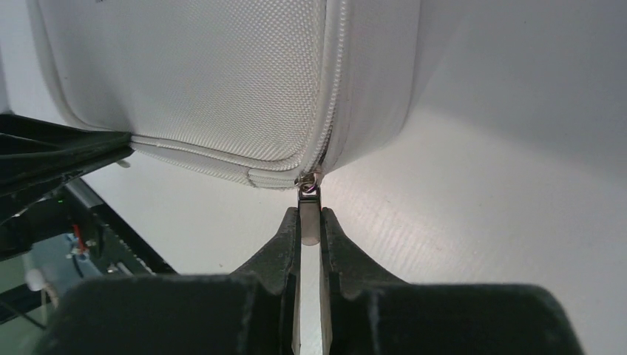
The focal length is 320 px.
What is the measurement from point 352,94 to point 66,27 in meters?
0.207

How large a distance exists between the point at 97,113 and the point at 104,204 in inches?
12.16

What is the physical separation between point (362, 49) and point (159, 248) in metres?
0.390

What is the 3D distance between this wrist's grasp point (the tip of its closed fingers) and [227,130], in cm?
5.7

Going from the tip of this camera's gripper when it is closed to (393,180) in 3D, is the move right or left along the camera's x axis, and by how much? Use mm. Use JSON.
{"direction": "right", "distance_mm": 52}

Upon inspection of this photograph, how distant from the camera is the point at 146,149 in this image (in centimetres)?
20.3

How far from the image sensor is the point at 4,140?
0.185 meters

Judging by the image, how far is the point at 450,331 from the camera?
0.101 feet

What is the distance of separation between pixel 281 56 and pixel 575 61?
0.436ft

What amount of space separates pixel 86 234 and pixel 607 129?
2.124ft

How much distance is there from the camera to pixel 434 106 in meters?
0.181

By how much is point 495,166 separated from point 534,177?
0.019 metres

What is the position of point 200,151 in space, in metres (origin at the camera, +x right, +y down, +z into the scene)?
(-0.061, -0.014, 0.168)

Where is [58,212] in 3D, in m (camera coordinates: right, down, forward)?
(-0.421, 0.057, 0.513)

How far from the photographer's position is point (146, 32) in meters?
0.164

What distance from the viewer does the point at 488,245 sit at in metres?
0.184

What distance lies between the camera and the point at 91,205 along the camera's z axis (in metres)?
0.486

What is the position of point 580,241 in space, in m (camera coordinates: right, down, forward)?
(0.134, 0.032, 0.159)

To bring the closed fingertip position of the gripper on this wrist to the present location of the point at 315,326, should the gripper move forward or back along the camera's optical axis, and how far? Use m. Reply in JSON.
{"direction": "back", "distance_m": 0.042}

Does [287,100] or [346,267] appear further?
[287,100]

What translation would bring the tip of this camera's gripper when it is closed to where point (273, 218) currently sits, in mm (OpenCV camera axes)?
(-36, 18, 127)

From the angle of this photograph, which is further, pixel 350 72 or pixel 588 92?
pixel 588 92

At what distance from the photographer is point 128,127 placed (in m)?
0.208

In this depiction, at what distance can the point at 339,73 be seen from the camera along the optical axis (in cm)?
11.0

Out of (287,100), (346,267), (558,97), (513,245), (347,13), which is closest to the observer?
(346,267)

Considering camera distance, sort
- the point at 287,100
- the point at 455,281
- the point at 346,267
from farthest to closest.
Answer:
the point at 455,281, the point at 287,100, the point at 346,267

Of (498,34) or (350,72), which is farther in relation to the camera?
(498,34)
